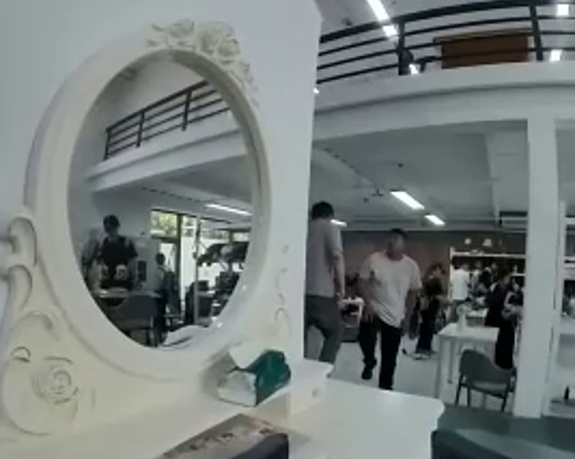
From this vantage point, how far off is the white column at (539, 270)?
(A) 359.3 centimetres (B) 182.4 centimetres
(B)
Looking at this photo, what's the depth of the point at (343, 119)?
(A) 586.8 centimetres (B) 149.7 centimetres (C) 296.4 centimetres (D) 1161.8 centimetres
(C)
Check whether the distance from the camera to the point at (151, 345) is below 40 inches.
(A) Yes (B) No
(A)
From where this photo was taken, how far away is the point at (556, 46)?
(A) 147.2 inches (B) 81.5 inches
(B)
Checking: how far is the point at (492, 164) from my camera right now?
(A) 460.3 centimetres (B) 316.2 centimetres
(B)
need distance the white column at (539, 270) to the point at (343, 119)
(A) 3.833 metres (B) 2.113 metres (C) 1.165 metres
(B)
